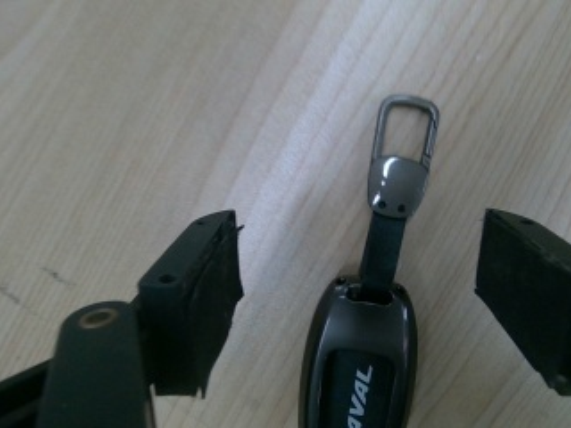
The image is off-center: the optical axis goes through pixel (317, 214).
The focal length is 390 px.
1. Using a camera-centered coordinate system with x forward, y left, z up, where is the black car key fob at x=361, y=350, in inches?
(5.2, -0.6, -1.8)
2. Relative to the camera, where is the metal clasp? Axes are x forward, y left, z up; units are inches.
(5.4, -1.1, 0.5)
